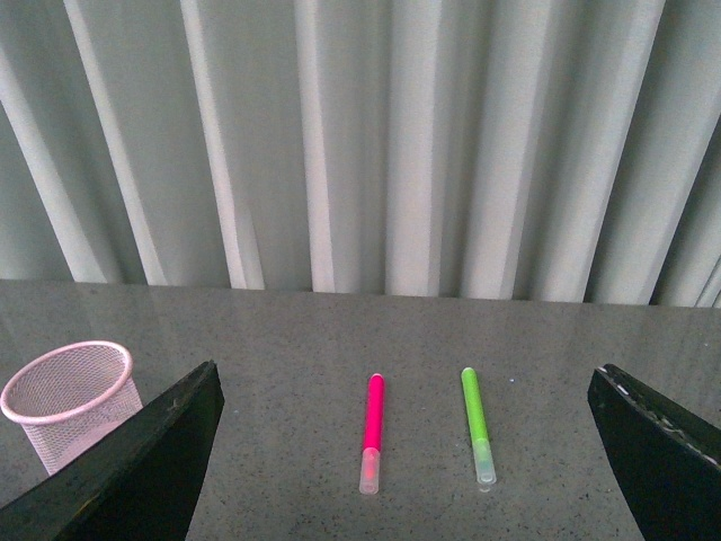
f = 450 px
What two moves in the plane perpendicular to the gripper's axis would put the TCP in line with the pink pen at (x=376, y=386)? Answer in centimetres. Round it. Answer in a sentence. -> To line the gripper up with the pink pen at (x=376, y=386) in its own frame, it should move 1 centimetre to the right and 26 centimetres down.
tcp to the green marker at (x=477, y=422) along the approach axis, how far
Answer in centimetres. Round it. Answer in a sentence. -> Along the tool axis, the green marker at (x=477, y=422) sits beyond the tool tip by 22 centimetres.
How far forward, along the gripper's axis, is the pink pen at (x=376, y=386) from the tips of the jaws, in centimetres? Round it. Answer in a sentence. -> In the pointing direction, the distance still to close between the jaws and the pink pen at (x=376, y=386) is 27 centimetres.
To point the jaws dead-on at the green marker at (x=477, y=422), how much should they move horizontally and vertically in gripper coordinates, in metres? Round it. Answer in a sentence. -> The in-plane displacement from the gripper axis to the green marker at (x=477, y=422) amounts to 0.10 metres to the right and 0.26 metres down.
